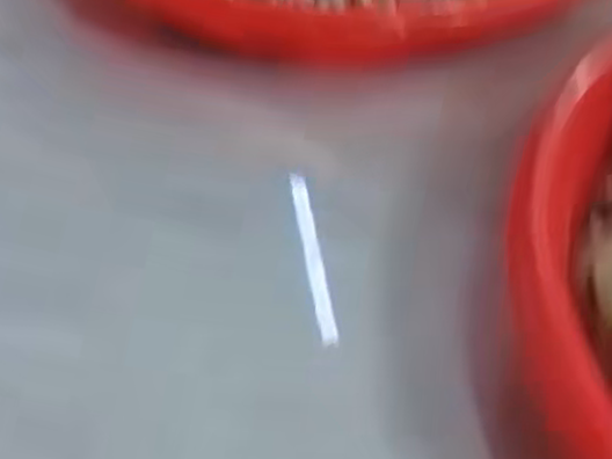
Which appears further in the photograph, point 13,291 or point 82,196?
point 82,196

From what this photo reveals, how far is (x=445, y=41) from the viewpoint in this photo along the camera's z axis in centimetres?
25.6

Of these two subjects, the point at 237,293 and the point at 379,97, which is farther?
the point at 379,97

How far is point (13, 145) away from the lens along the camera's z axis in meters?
0.235

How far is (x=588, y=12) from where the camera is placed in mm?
258

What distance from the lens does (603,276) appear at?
0.172m

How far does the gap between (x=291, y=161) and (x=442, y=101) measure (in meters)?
0.048

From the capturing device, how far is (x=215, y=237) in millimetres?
213

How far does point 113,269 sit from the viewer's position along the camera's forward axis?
0.209 metres

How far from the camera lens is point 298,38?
9.76 inches

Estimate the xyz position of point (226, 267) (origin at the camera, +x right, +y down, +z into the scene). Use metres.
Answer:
(-0.018, 0.009, 0.207)

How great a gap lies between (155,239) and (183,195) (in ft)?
0.051

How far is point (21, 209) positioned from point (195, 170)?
0.045 meters

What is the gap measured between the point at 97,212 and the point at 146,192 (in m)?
0.014

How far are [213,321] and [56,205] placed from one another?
5.7cm

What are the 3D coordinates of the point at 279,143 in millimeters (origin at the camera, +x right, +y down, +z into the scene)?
(-7, -23, 241)

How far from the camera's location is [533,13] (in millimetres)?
257

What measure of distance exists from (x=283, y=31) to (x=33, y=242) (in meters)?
0.088

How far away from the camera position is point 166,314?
196 mm

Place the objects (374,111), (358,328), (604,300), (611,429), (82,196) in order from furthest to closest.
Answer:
(374,111)
(82,196)
(358,328)
(604,300)
(611,429)

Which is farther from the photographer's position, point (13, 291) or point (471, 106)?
point (471, 106)

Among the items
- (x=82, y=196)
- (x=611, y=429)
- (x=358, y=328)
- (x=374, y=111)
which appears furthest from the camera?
(x=374, y=111)

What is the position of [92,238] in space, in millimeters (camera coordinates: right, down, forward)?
(-52, 2, 216)
